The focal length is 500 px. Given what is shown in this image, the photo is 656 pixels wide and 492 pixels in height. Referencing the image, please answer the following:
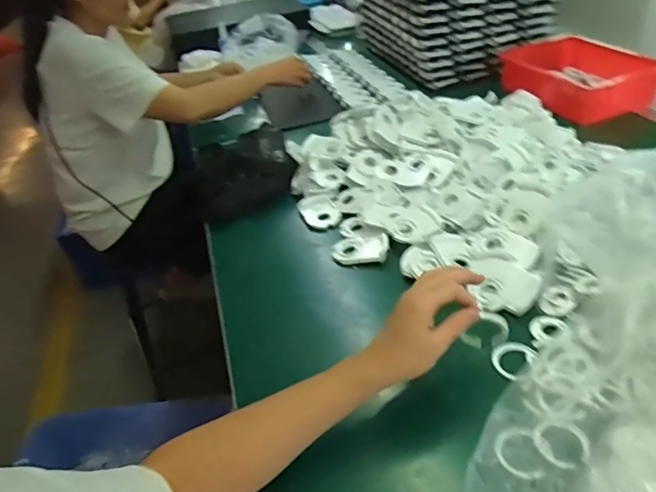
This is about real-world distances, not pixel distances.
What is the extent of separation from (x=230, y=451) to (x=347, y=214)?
0.475 metres

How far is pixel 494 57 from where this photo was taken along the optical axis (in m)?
1.315

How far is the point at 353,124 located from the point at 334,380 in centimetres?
65.0

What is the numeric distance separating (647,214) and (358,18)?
149.3 cm

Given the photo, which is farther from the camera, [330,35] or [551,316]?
[330,35]

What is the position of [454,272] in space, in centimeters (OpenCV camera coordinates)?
(13.5, 2.8, 53.3)

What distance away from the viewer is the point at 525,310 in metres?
0.627

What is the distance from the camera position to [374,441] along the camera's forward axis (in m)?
0.566

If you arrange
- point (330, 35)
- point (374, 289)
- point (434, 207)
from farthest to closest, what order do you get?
point (330, 35) > point (434, 207) > point (374, 289)

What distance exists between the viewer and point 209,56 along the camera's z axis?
5.514 feet

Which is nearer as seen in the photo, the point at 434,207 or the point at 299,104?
the point at 434,207

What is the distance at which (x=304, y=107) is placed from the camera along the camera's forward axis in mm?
1417

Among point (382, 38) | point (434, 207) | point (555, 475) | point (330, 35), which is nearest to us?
point (555, 475)

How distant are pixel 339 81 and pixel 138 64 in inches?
23.02

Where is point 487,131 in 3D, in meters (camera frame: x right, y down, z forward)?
(0.297, -0.213, 0.927)

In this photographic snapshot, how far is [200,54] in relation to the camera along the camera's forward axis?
170.7 centimetres

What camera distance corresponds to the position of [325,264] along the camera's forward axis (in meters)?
0.770

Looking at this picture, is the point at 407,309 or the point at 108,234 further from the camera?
the point at 108,234

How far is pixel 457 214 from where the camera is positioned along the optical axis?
2.571ft

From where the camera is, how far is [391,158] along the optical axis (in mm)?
926

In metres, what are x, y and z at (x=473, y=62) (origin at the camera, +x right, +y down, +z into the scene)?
(0.382, -0.482, 1.312)

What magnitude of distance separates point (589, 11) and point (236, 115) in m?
1.127

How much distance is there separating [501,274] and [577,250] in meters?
0.097
